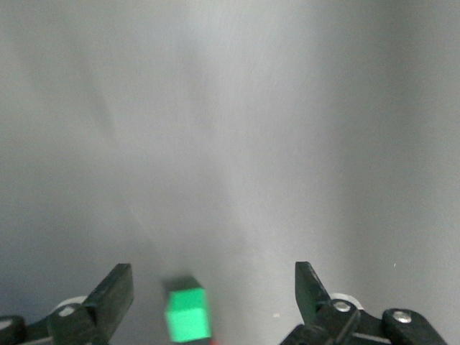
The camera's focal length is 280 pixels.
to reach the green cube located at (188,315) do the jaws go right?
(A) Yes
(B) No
(B)
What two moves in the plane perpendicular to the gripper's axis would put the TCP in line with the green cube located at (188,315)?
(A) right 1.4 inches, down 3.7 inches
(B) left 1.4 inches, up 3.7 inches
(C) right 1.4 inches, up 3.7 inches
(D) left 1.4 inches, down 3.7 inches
(D)
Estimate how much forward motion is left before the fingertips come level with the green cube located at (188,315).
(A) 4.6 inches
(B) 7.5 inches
(A)
